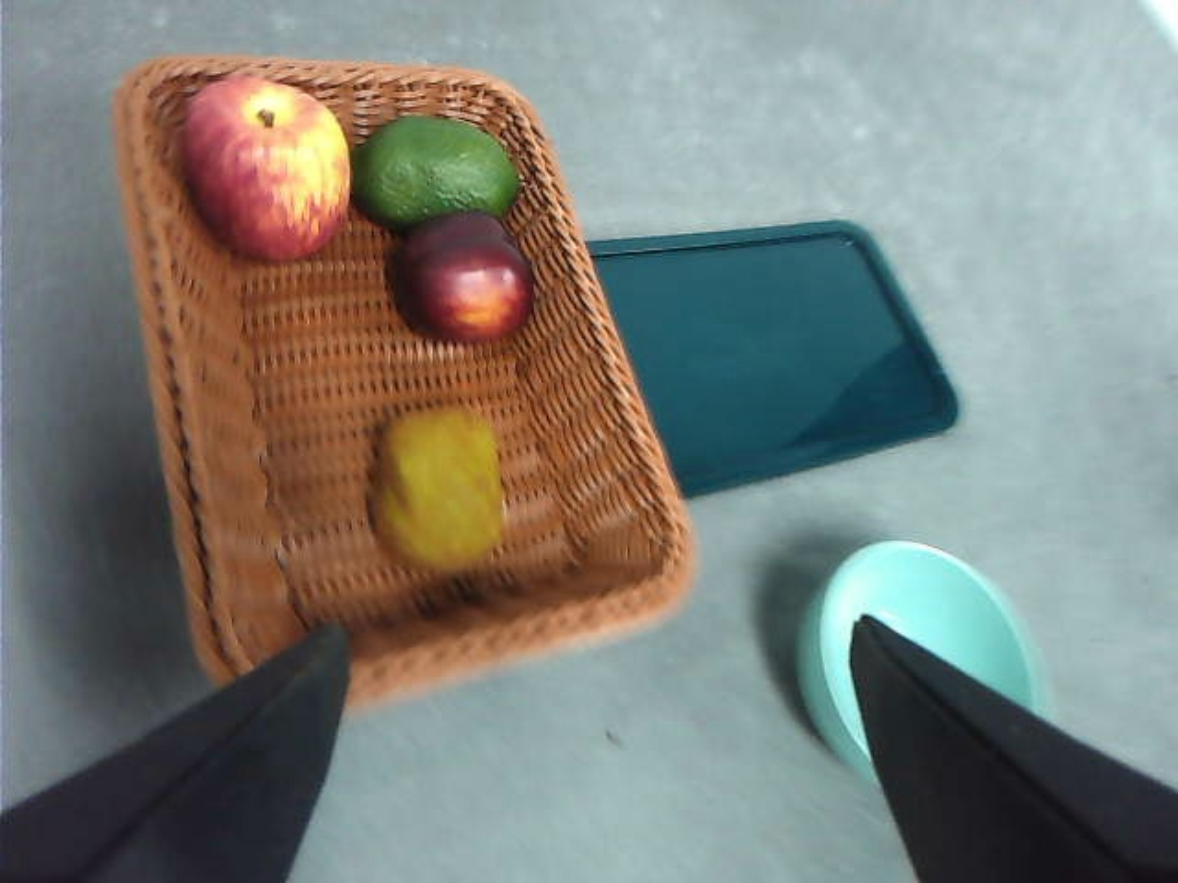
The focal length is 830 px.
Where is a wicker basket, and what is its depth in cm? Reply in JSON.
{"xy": [205, 479], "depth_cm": 30.3}
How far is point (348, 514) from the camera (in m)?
0.367
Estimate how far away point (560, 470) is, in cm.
40.5
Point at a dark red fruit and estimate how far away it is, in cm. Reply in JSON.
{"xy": [464, 276], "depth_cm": 37.7}
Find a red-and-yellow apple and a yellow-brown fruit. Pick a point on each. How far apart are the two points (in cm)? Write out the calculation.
Red-and-yellow apple: pixel (267, 164), depth ≈ 35.2 cm
Yellow-brown fruit: pixel (438, 486), depth ≈ 33.5 cm
Difference in the image plane ≈ 15.3 cm
Depth difference = 35.2 − 33.5 = 1.7 cm
Distance = √(difference in the image plane² + depth difference²) = √(15.3² + 1.7²) = 15.4 cm
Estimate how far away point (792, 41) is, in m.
0.664
